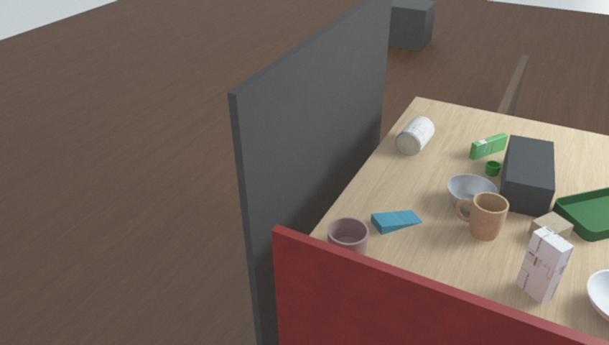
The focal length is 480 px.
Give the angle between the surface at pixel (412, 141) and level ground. approximately 89 degrees
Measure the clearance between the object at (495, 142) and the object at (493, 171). approximately 5 cm
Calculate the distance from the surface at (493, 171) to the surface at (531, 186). approximately 16 cm
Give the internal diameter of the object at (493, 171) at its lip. approximately 3 cm
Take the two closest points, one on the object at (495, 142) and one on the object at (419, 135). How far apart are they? approximately 11 cm
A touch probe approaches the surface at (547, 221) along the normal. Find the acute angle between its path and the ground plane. approximately 90 degrees
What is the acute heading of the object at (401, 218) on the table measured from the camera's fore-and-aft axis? approximately 68 degrees
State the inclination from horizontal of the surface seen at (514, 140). approximately 0 degrees
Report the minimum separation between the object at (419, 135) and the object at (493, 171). approximately 17 cm
